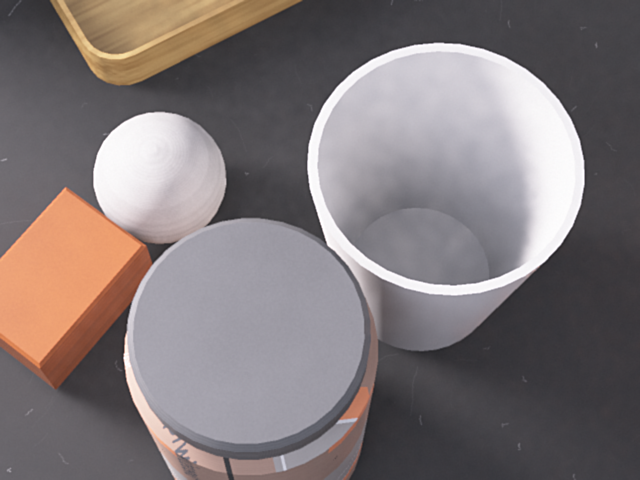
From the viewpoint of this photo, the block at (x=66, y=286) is 47.1 cm away.
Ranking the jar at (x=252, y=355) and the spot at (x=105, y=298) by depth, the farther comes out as the spot at (x=105, y=298).
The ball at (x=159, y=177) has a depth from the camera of 47.0 cm.
